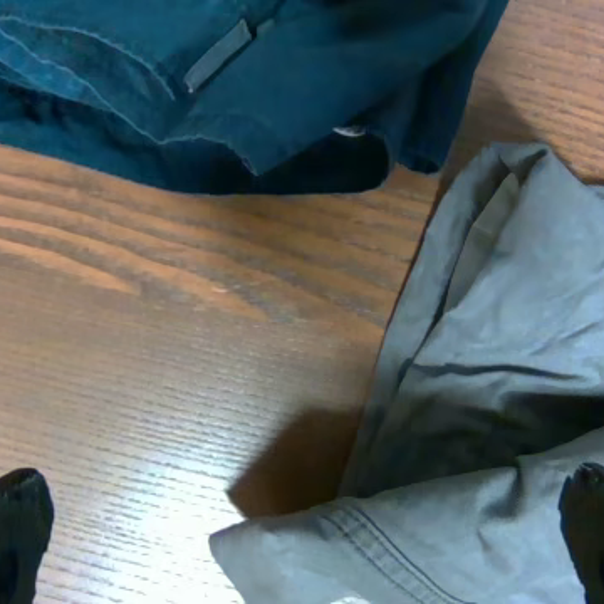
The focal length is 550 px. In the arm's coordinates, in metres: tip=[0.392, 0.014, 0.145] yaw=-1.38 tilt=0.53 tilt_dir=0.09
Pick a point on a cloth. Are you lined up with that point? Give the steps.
Cloth: pixel (197, 94)
Spot straight below the gripper: (285, 400)
Gap right in the picture ≈ -0.033 m
Gap up in the picture ≈ 0.111 m
Picture right, in the arm's axes = (cos(yaw), sin(yaw)) = (cos(-1.38), sin(-1.38)) = (0.190, -0.982)
Picture up, in the arm's axes = (-sin(yaw), cos(yaw)) = (0.982, 0.190)
Move = gap right × picture right + gap up × picture up = -0.033 × (0.190, -0.982) + 0.111 × (0.982, 0.190) = (0.103, 0.053) m
Goal = tip + move = (0.392, 0.014) + (0.103, 0.053) = (0.495, 0.067) m
Distance to move = √(0.103² + 0.053²) = 0.116 m
Lined up (within 0.02 m)? 0.116 ≥ 0.02, so no
